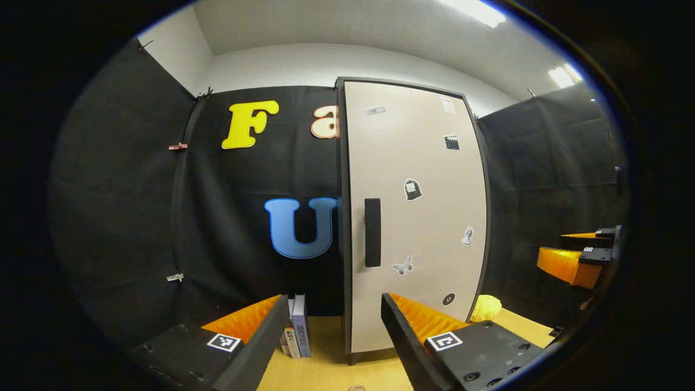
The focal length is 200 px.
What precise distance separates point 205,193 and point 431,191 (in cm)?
91.4

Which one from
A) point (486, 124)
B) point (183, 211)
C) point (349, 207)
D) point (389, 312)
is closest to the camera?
point (389, 312)

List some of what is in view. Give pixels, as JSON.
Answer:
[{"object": "desk", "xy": [323, 373]}]

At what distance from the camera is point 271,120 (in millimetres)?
880

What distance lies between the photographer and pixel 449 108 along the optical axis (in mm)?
415

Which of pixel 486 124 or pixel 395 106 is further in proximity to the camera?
pixel 486 124

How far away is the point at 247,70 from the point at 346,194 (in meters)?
1.250

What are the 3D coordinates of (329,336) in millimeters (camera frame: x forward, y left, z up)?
(598, 63, -653)

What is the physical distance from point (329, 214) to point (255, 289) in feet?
1.829

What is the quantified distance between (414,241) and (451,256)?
112 mm

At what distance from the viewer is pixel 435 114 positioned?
0.413 metres

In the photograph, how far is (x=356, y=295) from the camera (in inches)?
14.68

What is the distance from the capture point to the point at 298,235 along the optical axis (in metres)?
0.818

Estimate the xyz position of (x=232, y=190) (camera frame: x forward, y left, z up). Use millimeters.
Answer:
(794, 534, 31)

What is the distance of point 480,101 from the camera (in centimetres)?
108.4

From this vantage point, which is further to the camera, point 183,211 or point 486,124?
point 486,124

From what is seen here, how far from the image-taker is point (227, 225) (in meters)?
0.762

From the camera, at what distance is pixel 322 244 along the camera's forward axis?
82.6 centimetres
